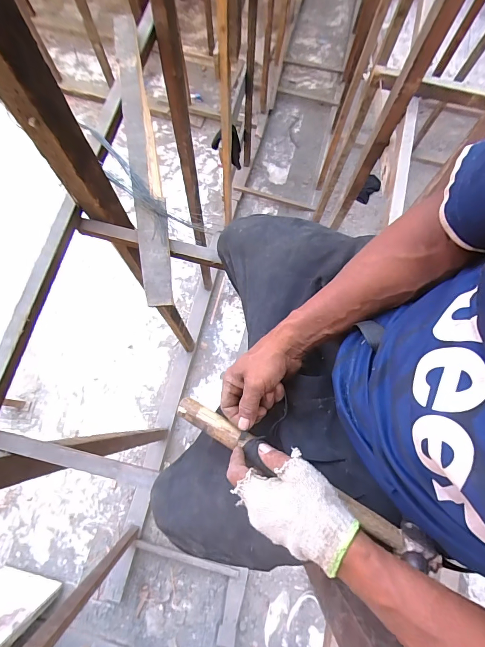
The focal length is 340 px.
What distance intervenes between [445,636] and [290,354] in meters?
0.280

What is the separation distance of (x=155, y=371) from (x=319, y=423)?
214.4 cm

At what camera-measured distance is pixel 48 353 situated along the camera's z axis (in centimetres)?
251.2

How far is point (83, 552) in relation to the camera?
212.4 cm

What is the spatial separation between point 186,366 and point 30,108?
2.037 metres

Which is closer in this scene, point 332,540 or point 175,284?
point 332,540

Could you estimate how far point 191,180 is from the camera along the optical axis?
138.8 centimetres

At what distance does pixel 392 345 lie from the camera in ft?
1.113

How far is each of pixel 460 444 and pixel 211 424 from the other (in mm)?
291

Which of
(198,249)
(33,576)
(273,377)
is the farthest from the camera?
(33,576)

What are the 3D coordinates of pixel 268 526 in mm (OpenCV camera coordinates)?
(27, 210, 351)

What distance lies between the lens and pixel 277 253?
0.554m

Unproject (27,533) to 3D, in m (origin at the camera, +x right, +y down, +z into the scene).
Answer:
(-1.363, 1.332, 2.147)

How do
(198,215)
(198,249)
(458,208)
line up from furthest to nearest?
(198,215)
(198,249)
(458,208)

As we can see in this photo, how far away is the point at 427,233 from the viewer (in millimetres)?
359

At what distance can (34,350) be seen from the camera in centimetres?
247.4

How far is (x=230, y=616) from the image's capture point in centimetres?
207.0

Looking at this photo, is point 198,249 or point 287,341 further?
point 198,249

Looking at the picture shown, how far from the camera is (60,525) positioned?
2.189 metres

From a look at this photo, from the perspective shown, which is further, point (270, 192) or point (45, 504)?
point (270, 192)

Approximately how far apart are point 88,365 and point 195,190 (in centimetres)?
171.2

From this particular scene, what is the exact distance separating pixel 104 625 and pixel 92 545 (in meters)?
0.428

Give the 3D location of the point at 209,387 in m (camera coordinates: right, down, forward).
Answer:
(-0.232, 0.447, 2.367)
